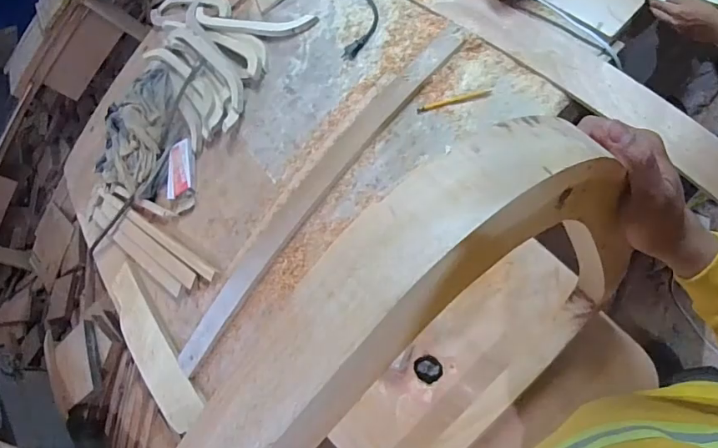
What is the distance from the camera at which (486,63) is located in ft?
2.793

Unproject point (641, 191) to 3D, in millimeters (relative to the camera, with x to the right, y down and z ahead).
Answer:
(174, -23, 286)

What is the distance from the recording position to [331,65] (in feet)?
3.376

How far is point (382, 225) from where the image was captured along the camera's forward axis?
21.4 cm

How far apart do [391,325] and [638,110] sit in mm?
669

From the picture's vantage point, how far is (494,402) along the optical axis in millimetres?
654

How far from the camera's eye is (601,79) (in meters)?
0.744

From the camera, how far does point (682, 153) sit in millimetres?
646

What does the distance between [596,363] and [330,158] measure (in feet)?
1.937

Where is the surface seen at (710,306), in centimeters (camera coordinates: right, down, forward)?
(26.1, 6.0, 31.7)

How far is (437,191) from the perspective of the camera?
0.214 meters

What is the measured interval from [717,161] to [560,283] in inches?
11.91

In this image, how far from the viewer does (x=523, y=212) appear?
0.732ft

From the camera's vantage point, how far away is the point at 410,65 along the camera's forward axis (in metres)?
0.922

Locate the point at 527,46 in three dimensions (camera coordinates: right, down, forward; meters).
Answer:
(0.273, -0.313, 0.818)

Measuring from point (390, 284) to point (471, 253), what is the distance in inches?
1.50
